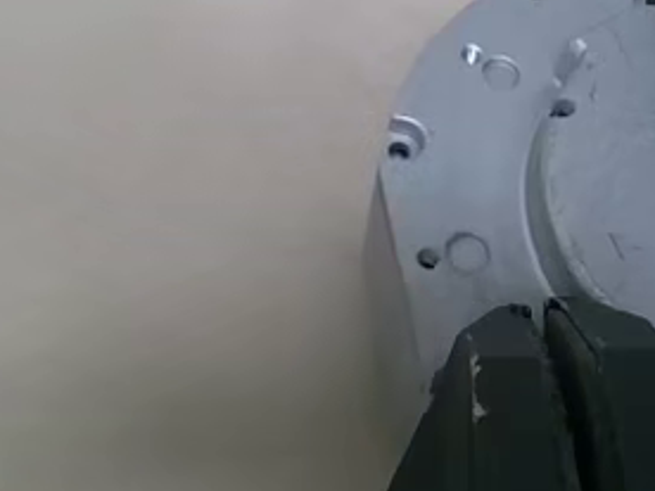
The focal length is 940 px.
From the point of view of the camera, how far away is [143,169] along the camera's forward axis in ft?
0.46

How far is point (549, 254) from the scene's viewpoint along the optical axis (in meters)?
0.11

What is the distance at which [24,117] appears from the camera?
142 millimetres

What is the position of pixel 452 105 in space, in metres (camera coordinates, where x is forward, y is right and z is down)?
(0.117, 0.016, -0.018)

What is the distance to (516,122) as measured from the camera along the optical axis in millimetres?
116

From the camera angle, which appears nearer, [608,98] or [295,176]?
[608,98]

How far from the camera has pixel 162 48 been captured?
0.15 metres

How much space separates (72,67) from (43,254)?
0.03 meters

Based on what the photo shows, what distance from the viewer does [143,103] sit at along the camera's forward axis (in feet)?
0.48

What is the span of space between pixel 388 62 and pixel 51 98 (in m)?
0.05

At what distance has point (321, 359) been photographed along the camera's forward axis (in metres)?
0.13

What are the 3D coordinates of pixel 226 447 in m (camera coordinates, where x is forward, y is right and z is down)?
(0.120, -0.012, 0.025)

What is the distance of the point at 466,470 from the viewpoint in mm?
68

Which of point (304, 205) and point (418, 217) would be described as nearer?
point (418, 217)

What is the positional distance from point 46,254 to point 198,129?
2.9cm

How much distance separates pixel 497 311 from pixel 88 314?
5.5 centimetres

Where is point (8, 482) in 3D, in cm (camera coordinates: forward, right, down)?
(11.5, -3.7, 2.8)

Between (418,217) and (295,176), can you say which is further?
(295,176)

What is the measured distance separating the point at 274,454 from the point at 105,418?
2.1 cm

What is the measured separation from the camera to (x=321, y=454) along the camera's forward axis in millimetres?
122
